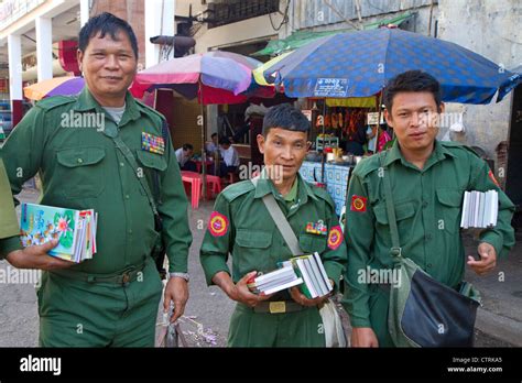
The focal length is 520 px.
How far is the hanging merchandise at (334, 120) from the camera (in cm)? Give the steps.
Edge pixels: (334, 113), (334, 128)
Actual size ~ 31.3 cm
Size in pixels = 128 - 113 = 15 px
Distance from the camera = focal length * actual size / size in pixels = 520 * 31.3 / 15 = 1085.1 cm
